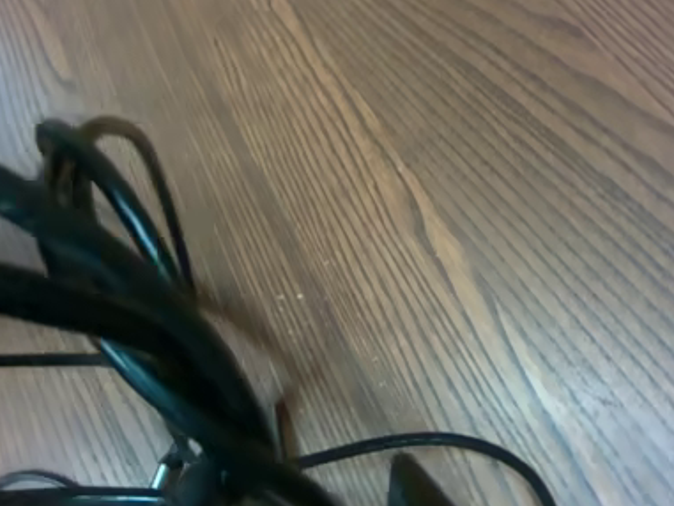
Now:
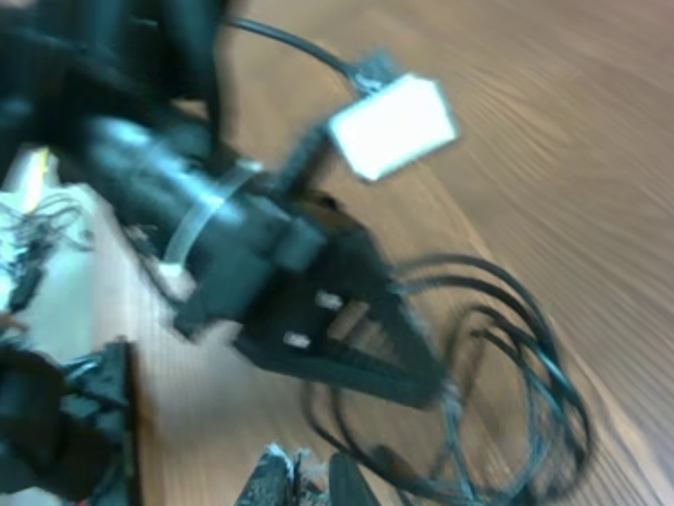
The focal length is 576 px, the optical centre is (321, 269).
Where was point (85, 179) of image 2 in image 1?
moved
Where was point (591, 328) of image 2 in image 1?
[412, 116]
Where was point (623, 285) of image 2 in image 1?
[455, 59]
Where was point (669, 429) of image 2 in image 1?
[489, 235]
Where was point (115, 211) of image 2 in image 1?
moved
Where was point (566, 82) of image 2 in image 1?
out of view
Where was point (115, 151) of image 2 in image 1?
out of view
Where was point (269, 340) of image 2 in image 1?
moved
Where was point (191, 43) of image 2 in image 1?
moved
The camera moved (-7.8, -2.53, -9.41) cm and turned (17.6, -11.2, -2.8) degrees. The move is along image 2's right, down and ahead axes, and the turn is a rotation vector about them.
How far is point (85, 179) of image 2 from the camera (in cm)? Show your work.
In image 1: it moved, so can't triangulate
Estimated depth ≈ 24.7 cm
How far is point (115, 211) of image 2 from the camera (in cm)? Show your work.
In image 1: it moved, so can't triangulate
Estimated depth ≈ 24.8 cm
